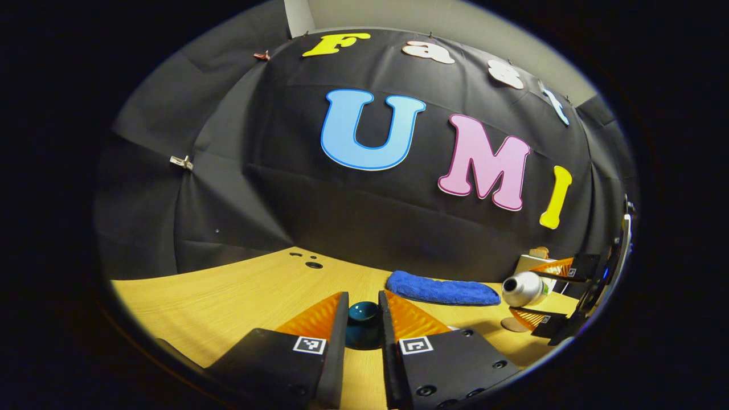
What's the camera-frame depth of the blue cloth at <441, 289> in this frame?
0.421 m
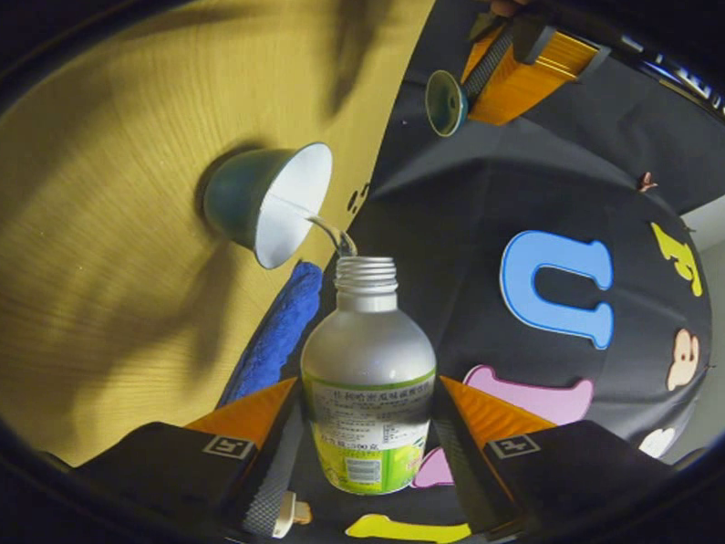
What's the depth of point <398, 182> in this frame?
0.583 m
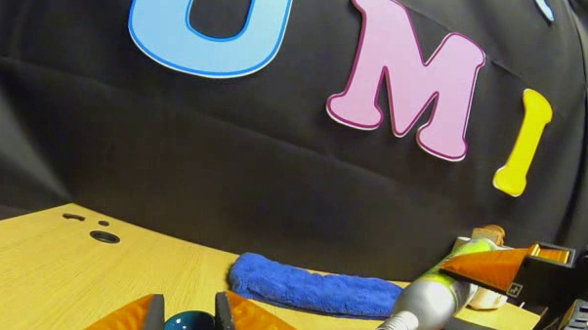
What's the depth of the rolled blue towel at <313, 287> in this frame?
0.469 m
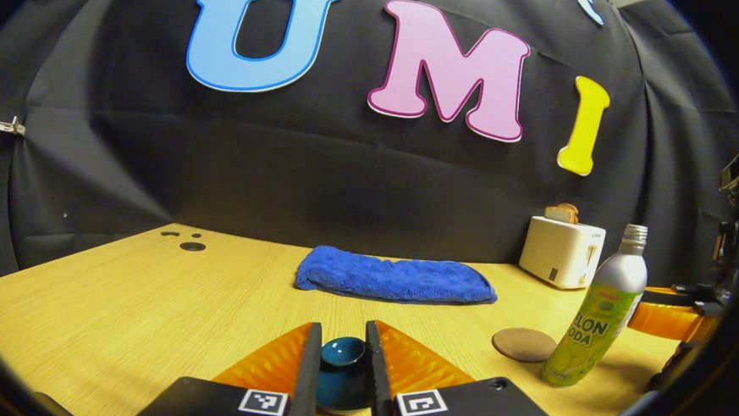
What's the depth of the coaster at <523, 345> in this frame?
0.256 m
